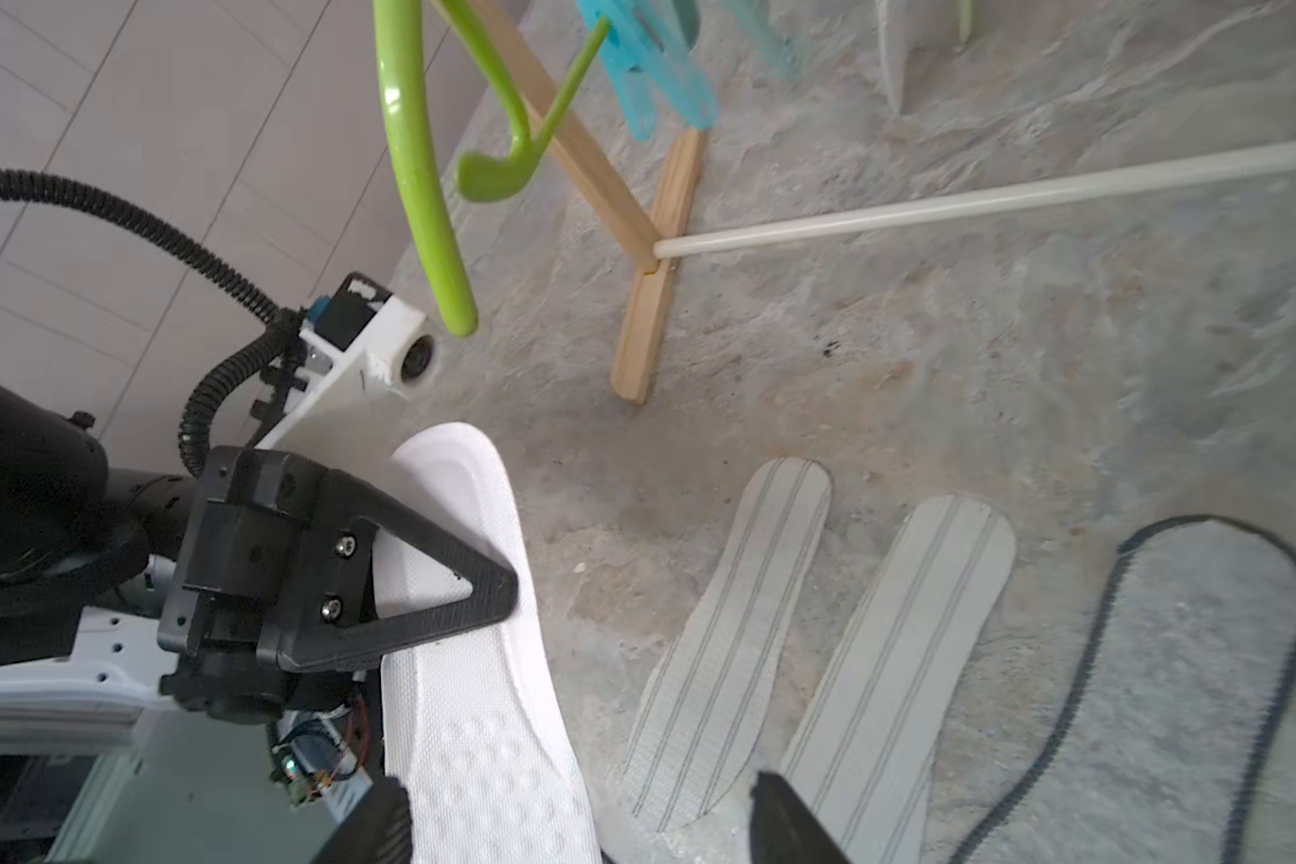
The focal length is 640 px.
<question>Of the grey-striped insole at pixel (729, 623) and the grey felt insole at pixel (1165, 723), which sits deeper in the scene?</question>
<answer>the grey-striped insole</answer>
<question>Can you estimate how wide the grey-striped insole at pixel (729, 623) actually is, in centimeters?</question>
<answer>Close to 6 centimeters.</answer>
